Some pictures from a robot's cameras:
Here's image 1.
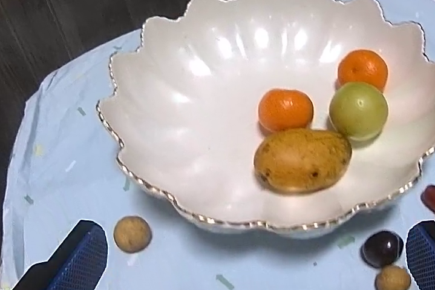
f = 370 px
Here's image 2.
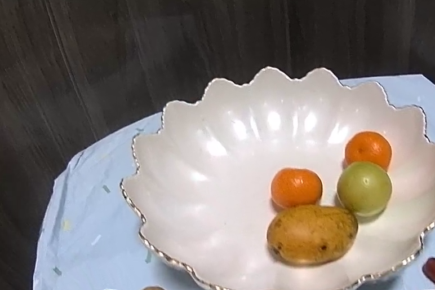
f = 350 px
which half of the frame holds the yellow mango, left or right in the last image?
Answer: right
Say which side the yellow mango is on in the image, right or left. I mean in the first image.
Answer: right
